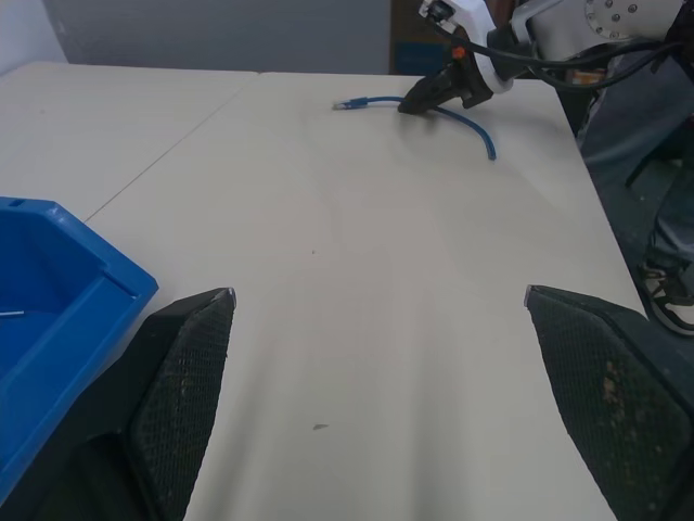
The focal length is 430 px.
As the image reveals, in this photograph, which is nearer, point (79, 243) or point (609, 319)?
point (609, 319)

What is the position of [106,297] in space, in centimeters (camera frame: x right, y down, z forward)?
(-11.3, 1.7, 19.9)

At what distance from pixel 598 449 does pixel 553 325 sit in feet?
0.084

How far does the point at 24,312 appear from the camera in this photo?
0.818ft

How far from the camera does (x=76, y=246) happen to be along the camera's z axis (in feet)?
0.671

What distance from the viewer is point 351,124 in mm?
441

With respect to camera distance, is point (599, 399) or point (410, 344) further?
point (410, 344)

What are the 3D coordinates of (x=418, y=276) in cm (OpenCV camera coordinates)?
(4.5, 0.9, 27.1)

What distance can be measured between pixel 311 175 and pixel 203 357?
0.994ft

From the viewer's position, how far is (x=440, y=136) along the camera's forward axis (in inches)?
16.33

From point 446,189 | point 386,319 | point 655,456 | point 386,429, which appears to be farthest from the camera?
point 446,189

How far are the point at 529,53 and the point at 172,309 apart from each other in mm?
362

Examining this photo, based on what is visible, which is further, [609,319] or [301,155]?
[301,155]

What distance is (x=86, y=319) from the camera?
0.618ft

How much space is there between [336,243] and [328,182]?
82mm

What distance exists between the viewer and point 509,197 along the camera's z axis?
1.107ft

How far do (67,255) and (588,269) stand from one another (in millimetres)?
302

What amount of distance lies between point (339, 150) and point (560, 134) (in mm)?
217

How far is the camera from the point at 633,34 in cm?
30.3

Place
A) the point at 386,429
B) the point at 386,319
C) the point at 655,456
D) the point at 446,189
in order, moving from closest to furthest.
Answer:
the point at 655,456, the point at 386,429, the point at 386,319, the point at 446,189

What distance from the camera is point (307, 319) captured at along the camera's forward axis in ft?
0.808

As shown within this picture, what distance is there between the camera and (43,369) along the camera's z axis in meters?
0.168

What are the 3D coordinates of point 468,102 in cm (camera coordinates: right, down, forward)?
(11.4, -14.9, 39.7)
